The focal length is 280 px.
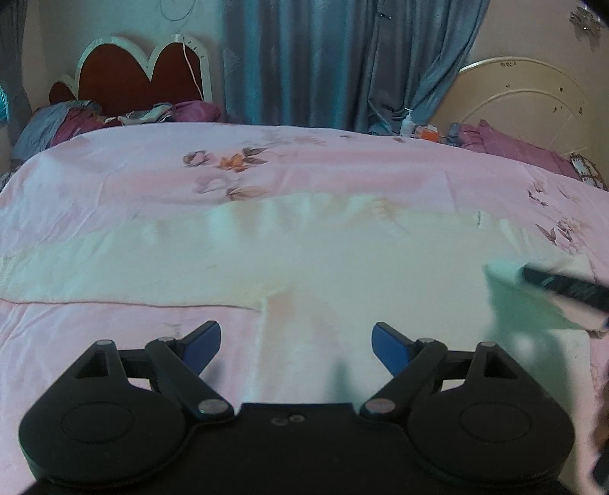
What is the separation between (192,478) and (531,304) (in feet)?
1.11

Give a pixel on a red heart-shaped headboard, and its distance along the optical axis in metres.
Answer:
(133, 80), 1.242 metres

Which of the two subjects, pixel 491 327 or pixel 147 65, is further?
pixel 147 65

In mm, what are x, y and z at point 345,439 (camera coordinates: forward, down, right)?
(50, 38, 10)

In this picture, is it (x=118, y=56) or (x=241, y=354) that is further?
(x=118, y=56)

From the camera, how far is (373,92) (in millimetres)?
1255

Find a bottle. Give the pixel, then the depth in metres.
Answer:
(406,123), 1.252 metres

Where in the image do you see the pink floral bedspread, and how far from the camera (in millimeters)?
(114, 174), 360 millimeters

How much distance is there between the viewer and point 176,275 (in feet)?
0.85

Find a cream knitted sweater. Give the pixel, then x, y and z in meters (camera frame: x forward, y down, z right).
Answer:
(304, 259), at (0.274, 0.000, 0.006)

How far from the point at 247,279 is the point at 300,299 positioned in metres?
0.05

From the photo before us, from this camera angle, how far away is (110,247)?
28.0 cm

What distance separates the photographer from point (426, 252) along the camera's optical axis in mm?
284

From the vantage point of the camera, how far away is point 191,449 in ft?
0.15

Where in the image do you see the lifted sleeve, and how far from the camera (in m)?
(521, 301), 0.237 m

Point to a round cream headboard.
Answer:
(525,99)

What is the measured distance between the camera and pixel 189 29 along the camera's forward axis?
42.56 inches

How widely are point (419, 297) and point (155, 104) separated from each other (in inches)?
68.05

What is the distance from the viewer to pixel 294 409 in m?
0.06

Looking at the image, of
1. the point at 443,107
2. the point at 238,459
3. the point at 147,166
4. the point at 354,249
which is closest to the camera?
the point at 238,459

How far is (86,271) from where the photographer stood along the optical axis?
25.3cm

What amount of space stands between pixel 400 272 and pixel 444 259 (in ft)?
0.20

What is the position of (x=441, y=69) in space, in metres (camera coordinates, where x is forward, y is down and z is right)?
(1.083, -0.982, 0.740)
